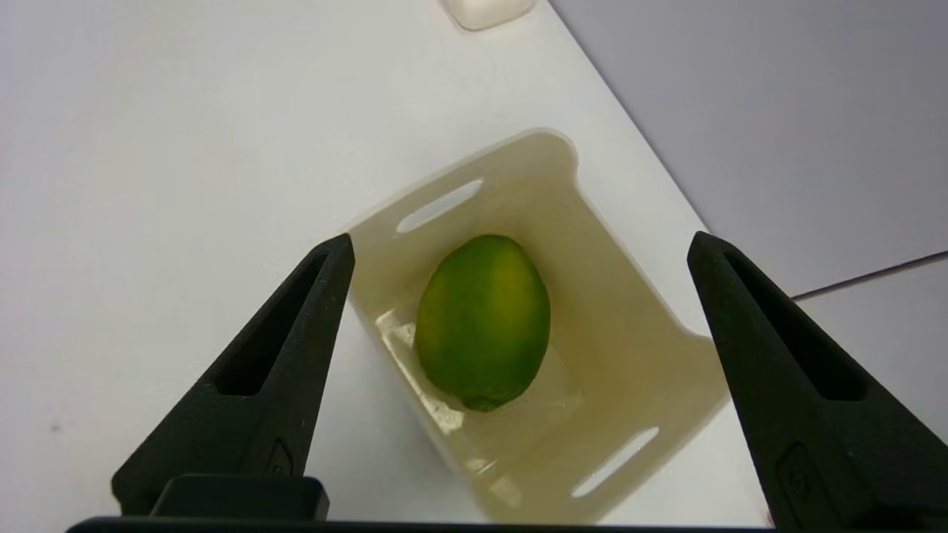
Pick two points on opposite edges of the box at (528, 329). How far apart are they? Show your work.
True span ≈ 22.8 cm
Endpoints: (423, 180), (638, 485)
Apparent span = √((638 - 423)² + (485 - 180)²) = 373 px
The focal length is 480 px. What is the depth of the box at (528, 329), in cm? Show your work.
Distance = focal length × true span / apparent span = 480 × 22.8 / 373 = 29.3 cm
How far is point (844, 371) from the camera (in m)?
0.079
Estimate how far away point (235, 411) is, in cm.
7.0
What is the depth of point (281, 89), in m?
0.314
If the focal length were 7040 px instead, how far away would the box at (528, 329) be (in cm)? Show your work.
Distance = focal length × true span / apparent span = 7040 × 22.8 / 373 = 430.3 cm
